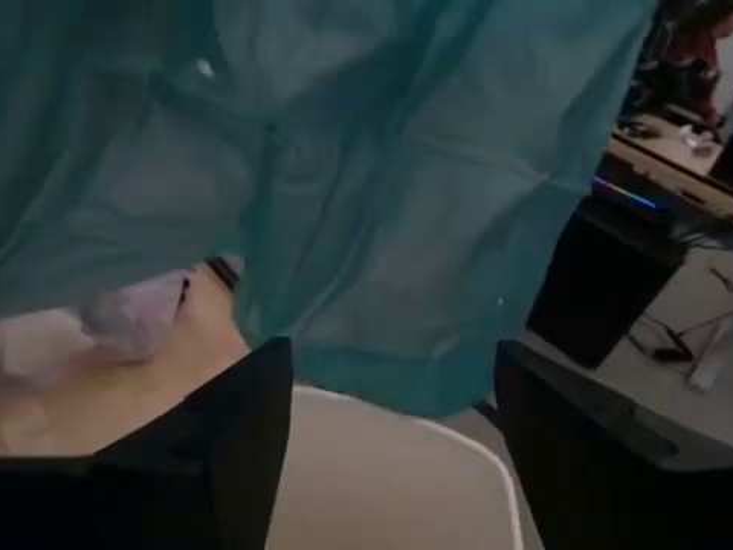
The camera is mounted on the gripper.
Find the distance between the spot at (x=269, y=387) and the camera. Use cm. 8.2 centimeters
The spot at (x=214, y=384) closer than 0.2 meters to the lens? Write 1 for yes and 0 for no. 1
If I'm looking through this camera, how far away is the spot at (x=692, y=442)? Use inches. 2.4 inches
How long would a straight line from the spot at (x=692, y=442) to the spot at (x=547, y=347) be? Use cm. 232.3 centimeters
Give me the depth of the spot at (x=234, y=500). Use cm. 6.7 centimeters
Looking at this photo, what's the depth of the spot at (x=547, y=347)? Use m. 2.228 meters
